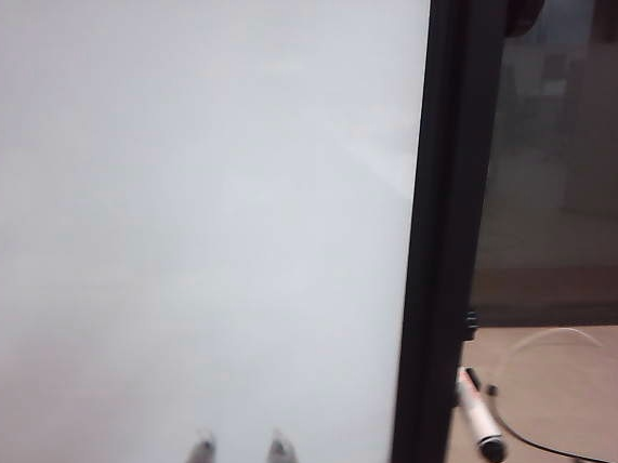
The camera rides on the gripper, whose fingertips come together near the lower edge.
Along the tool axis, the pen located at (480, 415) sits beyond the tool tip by 0.152 m.
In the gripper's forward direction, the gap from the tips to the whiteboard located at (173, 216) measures 0.207 m.
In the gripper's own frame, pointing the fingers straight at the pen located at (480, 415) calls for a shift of 0.126 m right and 0.164 m down.
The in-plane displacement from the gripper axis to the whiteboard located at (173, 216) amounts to 0.065 m left and 0.054 m down.
